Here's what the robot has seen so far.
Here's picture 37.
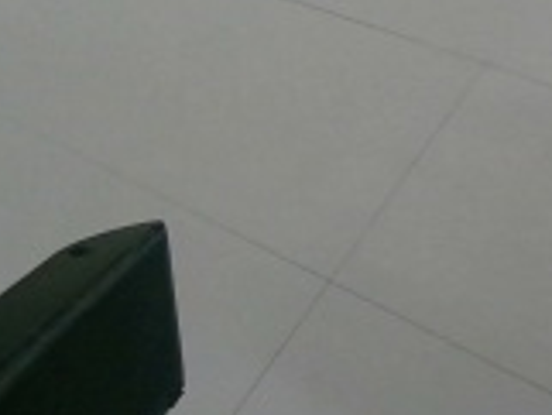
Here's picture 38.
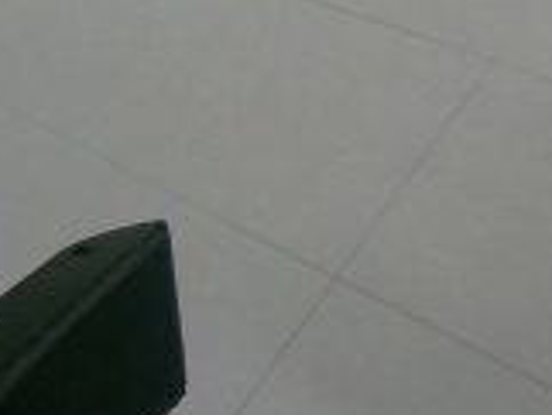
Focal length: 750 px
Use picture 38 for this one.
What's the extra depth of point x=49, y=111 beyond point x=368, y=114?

48 mm more distance.

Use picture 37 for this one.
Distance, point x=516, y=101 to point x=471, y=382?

I get 96 mm.

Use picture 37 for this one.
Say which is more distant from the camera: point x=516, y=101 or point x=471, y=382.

Point x=516, y=101 is farther.

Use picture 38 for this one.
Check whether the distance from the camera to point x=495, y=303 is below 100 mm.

no

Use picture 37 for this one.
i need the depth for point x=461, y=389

Around 187 mm.

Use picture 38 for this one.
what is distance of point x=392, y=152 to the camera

It's 235 mm away.

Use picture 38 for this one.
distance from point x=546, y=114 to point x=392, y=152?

Straight line: 51 mm.

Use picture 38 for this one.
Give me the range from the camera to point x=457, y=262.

207 mm from the camera.

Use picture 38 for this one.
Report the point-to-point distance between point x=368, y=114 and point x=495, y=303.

roughly 82 mm

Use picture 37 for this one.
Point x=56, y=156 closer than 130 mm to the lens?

no

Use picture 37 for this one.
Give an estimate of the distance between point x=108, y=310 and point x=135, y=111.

Estimated: 208 mm.

